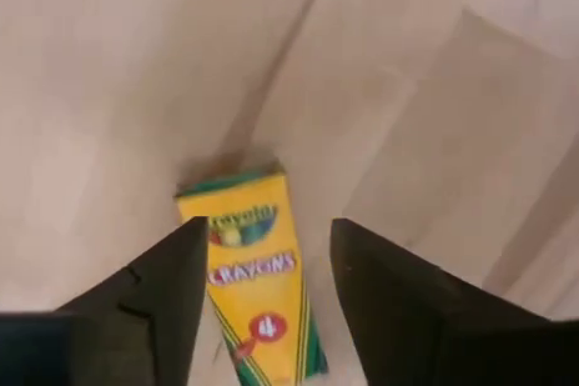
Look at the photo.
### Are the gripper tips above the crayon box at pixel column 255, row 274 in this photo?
yes

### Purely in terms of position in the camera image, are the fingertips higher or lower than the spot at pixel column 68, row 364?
higher

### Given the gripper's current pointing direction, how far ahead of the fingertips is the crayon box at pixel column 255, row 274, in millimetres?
24 millimetres

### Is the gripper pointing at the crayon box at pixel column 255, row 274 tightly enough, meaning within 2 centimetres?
no

